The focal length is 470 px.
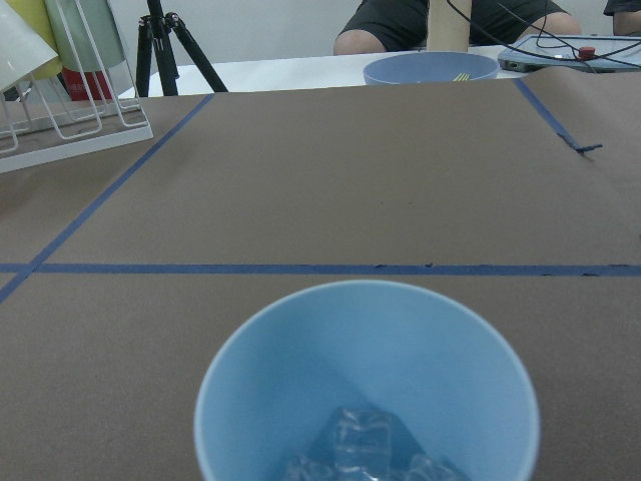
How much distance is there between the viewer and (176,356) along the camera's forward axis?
241 millimetres

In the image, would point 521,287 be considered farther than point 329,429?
Yes

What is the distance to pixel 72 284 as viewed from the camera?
302mm

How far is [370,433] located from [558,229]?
21.5 cm

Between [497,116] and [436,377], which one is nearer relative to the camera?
[436,377]

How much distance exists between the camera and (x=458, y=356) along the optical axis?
0.13m

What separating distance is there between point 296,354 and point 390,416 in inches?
1.68

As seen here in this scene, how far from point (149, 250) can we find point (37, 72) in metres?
0.29

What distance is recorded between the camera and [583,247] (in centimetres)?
28.7

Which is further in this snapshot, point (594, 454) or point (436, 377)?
point (594, 454)

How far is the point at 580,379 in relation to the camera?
8.18 inches

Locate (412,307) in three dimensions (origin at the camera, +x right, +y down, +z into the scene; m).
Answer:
(0.027, 0.019, 0.136)

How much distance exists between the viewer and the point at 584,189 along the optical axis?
1.131ft

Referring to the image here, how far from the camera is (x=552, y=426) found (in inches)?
7.49

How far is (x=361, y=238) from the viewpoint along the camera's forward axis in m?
0.32

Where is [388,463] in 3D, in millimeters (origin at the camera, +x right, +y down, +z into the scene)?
(22, 73, 153)

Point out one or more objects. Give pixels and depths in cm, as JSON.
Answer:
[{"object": "cup", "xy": [366, 381], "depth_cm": 15.6}]

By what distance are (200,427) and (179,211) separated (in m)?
0.29
